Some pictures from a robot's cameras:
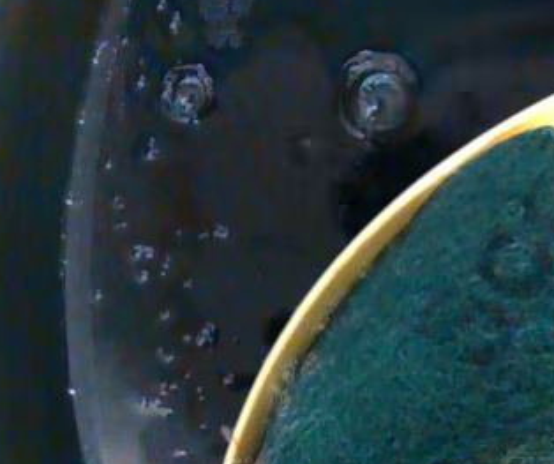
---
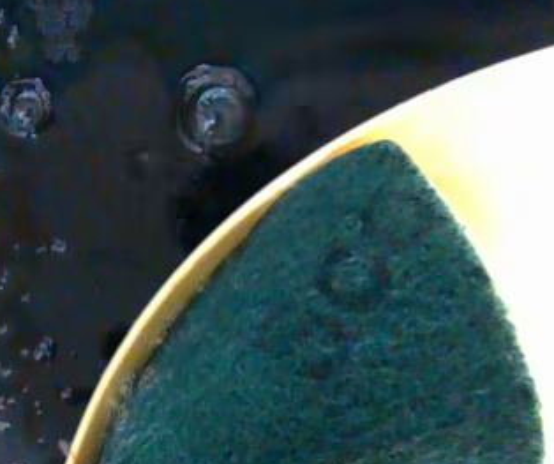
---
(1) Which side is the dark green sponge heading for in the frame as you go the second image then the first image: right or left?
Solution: right
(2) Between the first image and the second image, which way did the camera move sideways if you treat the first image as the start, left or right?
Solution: right
